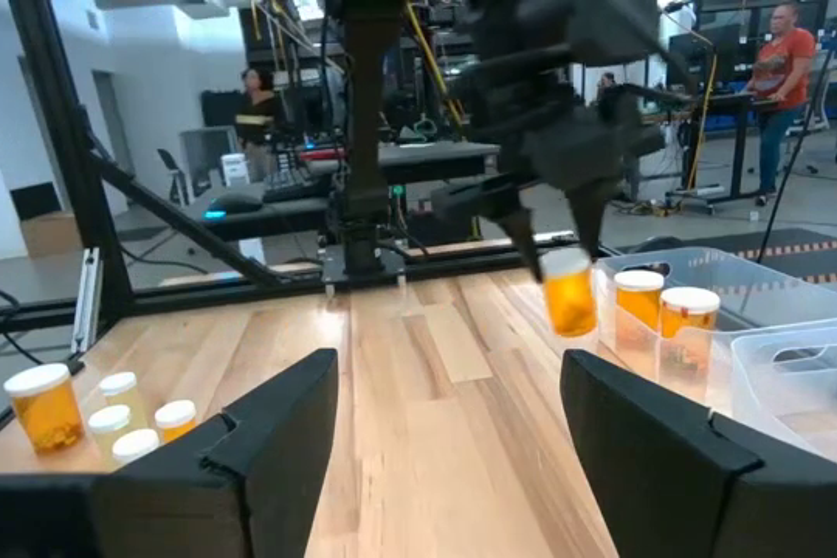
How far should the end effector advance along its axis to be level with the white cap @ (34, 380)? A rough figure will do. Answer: 0.26 m.
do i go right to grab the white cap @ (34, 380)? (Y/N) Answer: N.
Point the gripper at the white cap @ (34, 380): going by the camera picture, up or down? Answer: Down.
